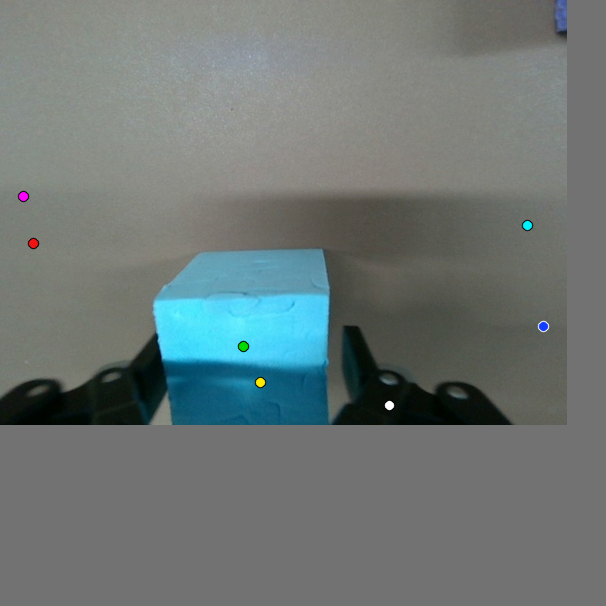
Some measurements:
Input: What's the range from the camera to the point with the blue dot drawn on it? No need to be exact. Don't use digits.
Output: Seventeen centimetres
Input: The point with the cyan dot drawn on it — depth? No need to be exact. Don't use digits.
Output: Sixteen centimetres
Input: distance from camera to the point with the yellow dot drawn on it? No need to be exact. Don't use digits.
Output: Thirteen centimetres
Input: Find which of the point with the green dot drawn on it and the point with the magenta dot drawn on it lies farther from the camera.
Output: The point with the magenta dot drawn on it
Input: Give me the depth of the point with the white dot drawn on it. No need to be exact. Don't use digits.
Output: Ten centimetres
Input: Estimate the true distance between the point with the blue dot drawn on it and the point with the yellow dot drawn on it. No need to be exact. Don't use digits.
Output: Fifteen centimetres
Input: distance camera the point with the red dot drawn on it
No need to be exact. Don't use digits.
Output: Nineteen centimetres
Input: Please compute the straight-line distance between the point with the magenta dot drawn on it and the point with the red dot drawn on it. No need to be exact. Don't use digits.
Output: Three centimetres
